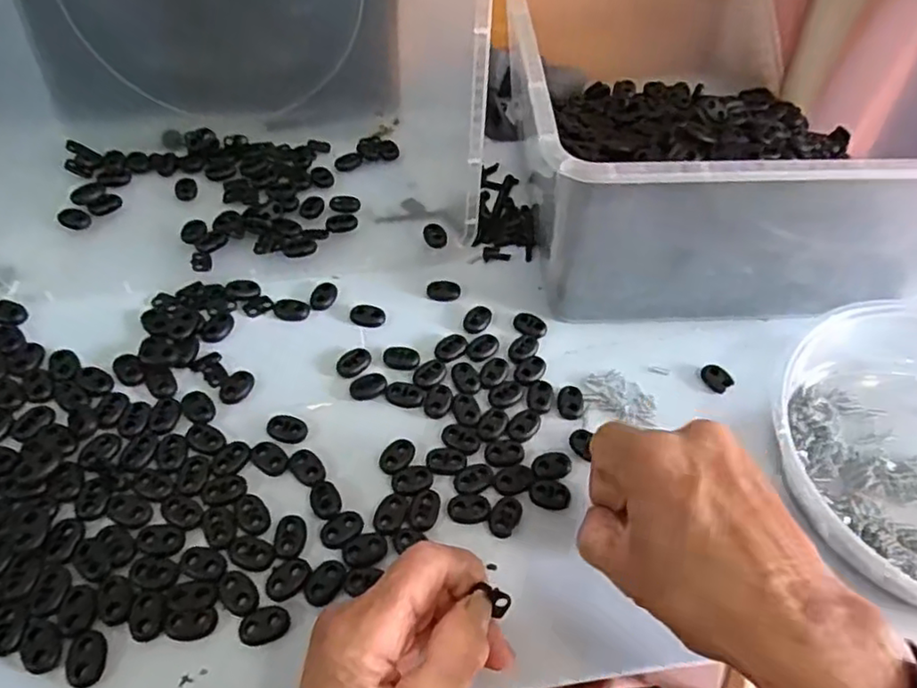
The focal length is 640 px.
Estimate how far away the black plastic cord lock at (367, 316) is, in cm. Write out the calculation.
Endpoints: (349, 314), (385, 318)
Actual size ≈ 2.3 cm
Apparent size = √((385 - 349)² + (318 - 314)²) = 36 px
Depth = focal length × actual size / apparent size = 640 × 2.3 / 36 = 40.9 cm
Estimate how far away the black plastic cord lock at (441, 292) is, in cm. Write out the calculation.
Endpoints: (426, 291), (460, 291)
Actual size ≈ 2.3 cm
Apparent size = 460 - 426 = 34 px
Depth = focal length × actual size / apparent size = 640 × 2.3 / 34 = 43.3 cm
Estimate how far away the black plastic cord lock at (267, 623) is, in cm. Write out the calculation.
Endpoints: (239, 626), (290, 626)
Actual size ≈ 2.3 cm
Apparent size = 290 - 239 = 51 px
Depth = focal length × actual size / apparent size = 640 × 2.3 / 51 = 28.9 cm
